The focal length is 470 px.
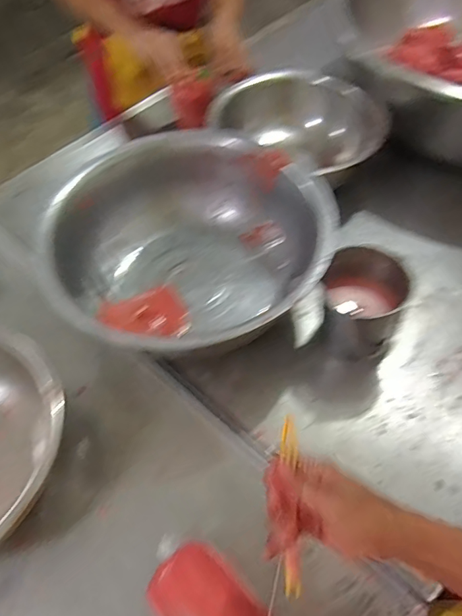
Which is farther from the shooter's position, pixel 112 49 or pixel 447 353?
pixel 112 49

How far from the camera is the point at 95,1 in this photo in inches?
40.12

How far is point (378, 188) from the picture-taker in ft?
3.885

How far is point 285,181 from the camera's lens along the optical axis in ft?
2.587

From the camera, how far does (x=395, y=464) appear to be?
646 mm

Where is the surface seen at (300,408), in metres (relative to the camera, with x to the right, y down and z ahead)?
(0.105, 0.151, 0.695)

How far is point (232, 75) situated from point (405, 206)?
522mm

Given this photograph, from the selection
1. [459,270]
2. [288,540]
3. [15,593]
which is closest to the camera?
[288,540]

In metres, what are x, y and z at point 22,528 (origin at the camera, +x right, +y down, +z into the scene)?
(-0.291, 0.307, 0.632)

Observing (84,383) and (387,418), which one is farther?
(84,383)

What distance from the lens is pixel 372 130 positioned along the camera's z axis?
38.10 inches

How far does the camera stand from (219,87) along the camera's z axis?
108.8cm

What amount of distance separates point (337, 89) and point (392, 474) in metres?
0.773

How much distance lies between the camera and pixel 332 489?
419 mm

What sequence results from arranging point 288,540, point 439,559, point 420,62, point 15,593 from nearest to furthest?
point 439,559, point 288,540, point 15,593, point 420,62

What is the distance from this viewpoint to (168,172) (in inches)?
31.90

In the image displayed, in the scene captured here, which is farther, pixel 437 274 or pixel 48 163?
pixel 48 163

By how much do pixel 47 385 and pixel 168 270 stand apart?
1.084 feet

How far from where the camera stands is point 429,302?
80.4cm

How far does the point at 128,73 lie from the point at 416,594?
125.6 cm

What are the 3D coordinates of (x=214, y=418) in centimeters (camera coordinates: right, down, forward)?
(-2.5, 16.6, 68.8)

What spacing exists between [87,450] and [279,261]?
0.451 meters

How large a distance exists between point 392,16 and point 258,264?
0.647 metres
